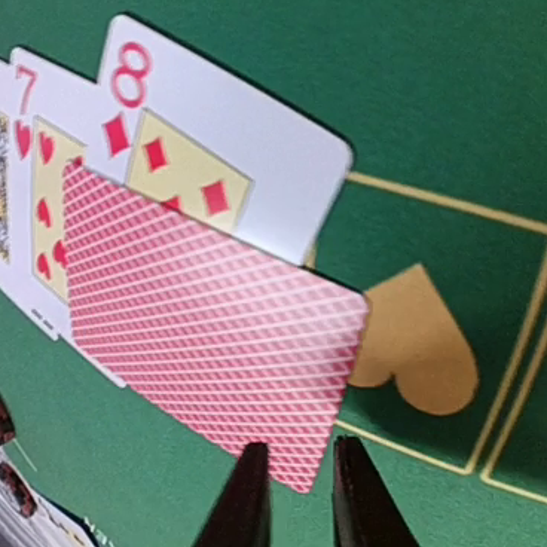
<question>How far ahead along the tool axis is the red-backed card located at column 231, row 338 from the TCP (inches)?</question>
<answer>About 1.1 in</answer>
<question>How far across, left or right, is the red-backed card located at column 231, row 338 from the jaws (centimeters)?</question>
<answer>Left 1.6 cm</answer>
